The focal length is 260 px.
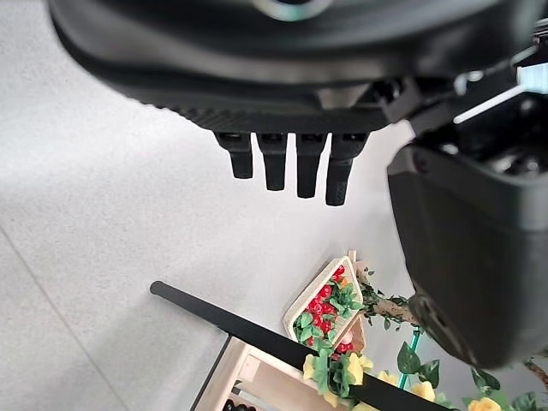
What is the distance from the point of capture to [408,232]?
7.7 cm

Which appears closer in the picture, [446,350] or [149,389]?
[446,350]

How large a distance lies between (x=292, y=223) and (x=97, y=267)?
625 mm

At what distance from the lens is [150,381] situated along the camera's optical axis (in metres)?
0.61

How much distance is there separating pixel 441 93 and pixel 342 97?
20 mm

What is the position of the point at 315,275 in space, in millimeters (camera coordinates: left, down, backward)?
(-126, 277, -1131)

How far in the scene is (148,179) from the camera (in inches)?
23.20

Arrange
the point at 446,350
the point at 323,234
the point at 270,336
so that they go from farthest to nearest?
the point at 323,234 > the point at 270,336 > the point at 446,350

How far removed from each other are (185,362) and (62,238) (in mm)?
425

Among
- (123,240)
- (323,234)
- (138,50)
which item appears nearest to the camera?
(138,50)

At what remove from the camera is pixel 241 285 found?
2.679 feet

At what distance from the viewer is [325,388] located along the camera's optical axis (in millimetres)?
301

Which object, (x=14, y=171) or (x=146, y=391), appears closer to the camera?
(x=14, y=171)

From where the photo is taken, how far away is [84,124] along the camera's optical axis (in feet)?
1.63

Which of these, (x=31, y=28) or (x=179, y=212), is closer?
(x=31, y=28)

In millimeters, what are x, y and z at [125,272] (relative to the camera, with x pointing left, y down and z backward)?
(348, 132, -559)

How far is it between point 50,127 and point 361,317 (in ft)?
4.00

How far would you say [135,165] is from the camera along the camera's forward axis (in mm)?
567

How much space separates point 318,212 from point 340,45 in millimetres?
1092

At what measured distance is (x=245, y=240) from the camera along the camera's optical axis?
81.7cm

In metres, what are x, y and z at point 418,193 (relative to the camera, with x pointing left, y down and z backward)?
(-0.034, -0.005, -0.067)

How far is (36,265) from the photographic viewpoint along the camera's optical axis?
0.45 m

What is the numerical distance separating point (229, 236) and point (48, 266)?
0.40 m
